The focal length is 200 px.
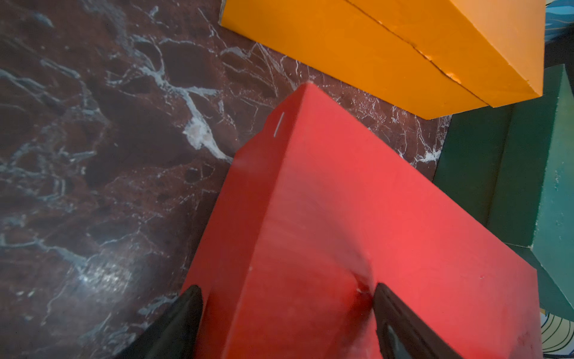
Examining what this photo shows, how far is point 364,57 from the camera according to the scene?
0.652 ft

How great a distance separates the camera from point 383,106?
0.924ft

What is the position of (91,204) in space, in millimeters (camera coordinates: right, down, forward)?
(-138, 17, 141)

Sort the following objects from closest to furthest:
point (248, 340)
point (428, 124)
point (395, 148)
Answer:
1. point (248, 340)
2. point (395, 148)
3. point (428, 124)

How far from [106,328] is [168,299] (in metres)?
0.040

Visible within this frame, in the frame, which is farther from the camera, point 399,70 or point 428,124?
point 428,124

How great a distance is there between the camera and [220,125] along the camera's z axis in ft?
0.595

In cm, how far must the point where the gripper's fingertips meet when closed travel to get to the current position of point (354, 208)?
5.0

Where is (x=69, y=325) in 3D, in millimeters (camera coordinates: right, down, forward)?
(-147, 93, 136)

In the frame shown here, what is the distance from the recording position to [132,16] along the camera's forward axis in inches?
5.97

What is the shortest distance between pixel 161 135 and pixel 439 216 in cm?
21.1

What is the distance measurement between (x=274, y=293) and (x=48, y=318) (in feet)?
0.549

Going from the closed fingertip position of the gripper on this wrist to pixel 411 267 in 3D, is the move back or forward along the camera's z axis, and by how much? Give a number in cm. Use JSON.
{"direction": "forward", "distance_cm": 2.0}

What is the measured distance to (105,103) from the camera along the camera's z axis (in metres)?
0.145

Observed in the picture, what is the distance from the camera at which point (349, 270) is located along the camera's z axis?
3.68 inches

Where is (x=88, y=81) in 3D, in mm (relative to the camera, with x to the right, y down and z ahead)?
(-139, -64, 140)

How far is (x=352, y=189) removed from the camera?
98 millimetres

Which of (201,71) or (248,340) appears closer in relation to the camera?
(248,340)

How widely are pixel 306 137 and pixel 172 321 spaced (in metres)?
0.083

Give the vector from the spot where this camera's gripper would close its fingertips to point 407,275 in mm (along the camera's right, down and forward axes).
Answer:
(68, 1, 18)

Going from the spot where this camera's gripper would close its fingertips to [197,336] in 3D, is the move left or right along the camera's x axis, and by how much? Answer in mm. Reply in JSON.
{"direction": "left", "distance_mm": 39}

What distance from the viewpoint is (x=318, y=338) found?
8.4 cm

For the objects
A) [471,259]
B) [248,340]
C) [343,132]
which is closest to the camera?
[248,340]

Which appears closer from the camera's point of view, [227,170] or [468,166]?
[227,170]

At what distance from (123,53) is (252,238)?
169 millimetres

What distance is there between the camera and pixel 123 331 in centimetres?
14.9

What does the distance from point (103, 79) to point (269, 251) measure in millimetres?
170
